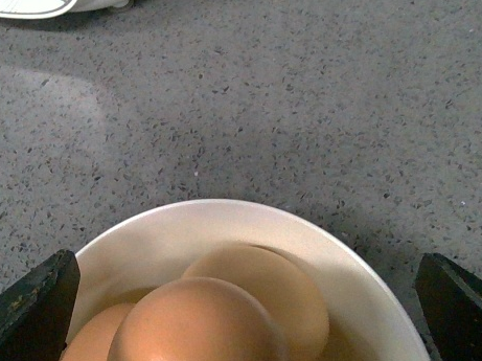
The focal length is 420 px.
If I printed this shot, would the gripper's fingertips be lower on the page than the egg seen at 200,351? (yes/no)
No.

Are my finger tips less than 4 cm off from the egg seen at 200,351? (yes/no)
Yes.

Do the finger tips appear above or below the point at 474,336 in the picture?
Above.

